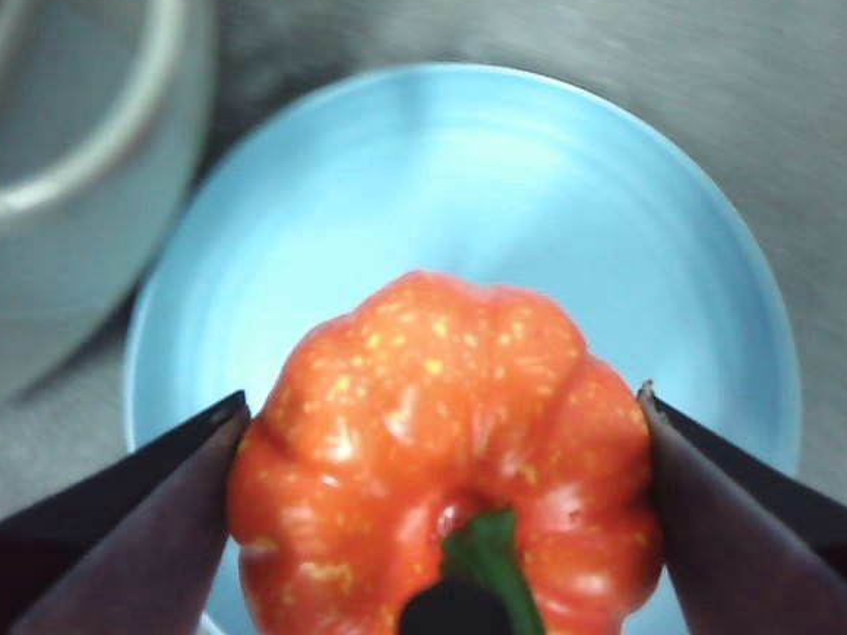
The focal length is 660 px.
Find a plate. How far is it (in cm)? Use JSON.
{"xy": [492, 174], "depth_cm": 23.2}
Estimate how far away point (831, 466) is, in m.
0.22
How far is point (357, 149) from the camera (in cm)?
22.4
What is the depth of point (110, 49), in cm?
14.0
